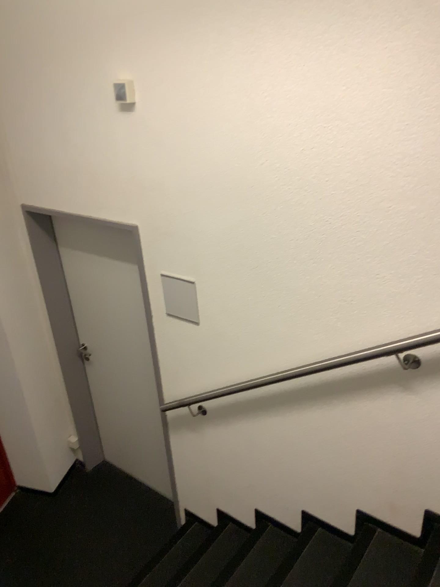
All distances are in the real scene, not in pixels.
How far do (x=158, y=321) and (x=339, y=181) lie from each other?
3.99 ft

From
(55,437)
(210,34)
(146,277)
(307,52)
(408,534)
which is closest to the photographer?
(307,52)

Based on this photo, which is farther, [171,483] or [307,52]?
[171,483]

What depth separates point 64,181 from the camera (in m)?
2.52

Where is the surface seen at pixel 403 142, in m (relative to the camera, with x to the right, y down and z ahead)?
(0.54, -0.42, 1.42)

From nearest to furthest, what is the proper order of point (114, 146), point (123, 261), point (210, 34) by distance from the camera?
1. point (210, 34)
2. point (114, 146)
3. point (123, 261)

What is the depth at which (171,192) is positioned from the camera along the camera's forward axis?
2.07 meters

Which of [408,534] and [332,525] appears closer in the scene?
[408,534]

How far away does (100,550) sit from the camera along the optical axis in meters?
2.98

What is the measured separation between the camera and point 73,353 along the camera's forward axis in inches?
129

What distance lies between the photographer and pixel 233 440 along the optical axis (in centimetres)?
245

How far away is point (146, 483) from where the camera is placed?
3.40m

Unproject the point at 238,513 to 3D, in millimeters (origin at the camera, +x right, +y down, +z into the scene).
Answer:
(106, 1239, 2658)

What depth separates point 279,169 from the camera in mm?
1716

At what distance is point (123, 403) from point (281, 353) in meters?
1.61

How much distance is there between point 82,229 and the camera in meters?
2.83

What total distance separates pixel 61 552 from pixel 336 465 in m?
1.94

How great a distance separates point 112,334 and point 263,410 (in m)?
1.21

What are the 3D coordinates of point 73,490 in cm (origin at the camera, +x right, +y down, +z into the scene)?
(-103, 144, 344)

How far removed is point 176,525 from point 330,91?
8.74 feet

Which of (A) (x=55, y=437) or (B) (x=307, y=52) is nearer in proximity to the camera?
(B) (x=307, y=52)

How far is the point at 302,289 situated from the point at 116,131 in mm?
1076

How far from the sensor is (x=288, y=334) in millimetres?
1972
